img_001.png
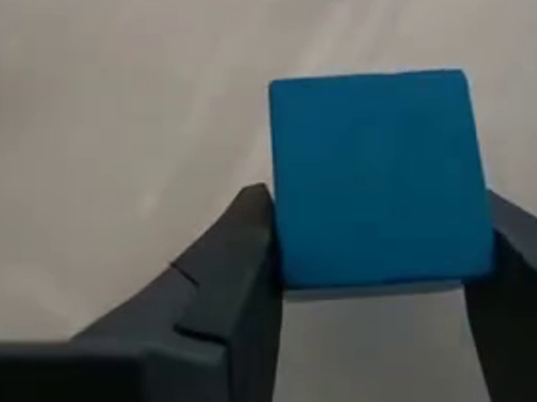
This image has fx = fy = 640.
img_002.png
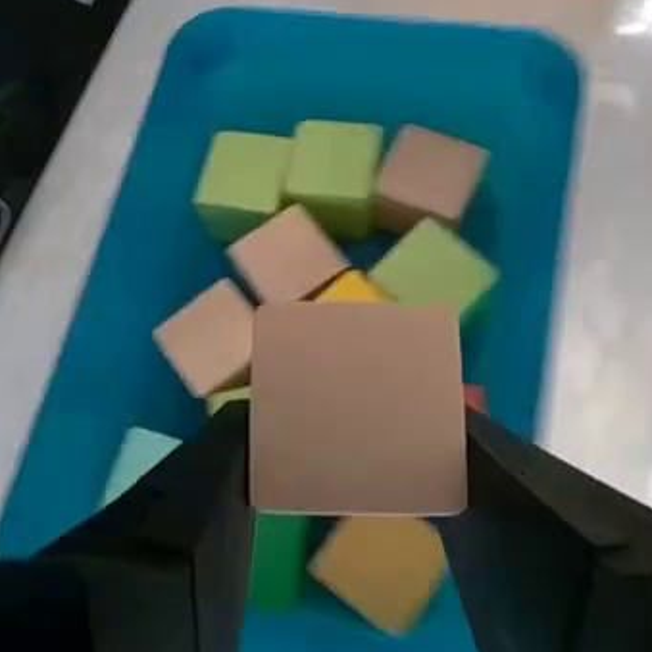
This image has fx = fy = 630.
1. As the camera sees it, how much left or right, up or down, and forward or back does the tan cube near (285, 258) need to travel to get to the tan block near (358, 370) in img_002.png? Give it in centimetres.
0.8 centimeters right, 2.9 centimeters down, 11.4 centimeters back
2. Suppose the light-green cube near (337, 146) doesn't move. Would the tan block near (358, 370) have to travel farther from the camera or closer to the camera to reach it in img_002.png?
farther
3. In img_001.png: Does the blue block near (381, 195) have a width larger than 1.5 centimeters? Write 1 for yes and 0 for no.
1
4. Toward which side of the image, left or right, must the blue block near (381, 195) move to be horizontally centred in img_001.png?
left
